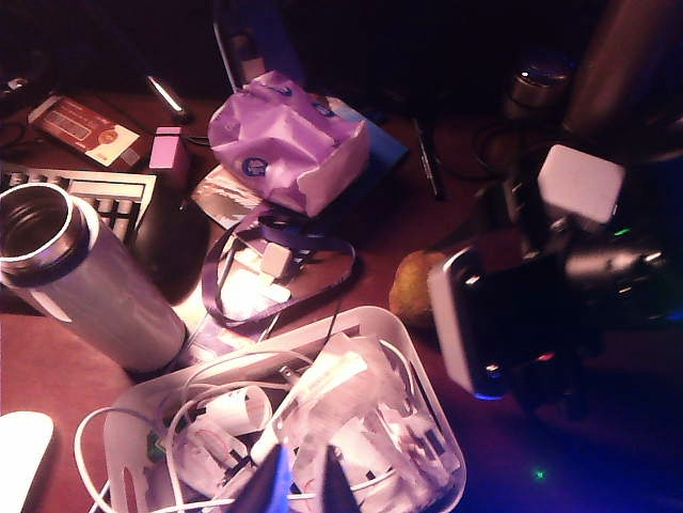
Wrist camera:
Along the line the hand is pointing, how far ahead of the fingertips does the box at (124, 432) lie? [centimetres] Approximately 17.9 cm.
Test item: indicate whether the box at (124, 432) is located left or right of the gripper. Left, no doubt.
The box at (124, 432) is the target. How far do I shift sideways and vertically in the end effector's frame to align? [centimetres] It's 15.5 cm to the left and 19.9 cm down in the gripper's frame.
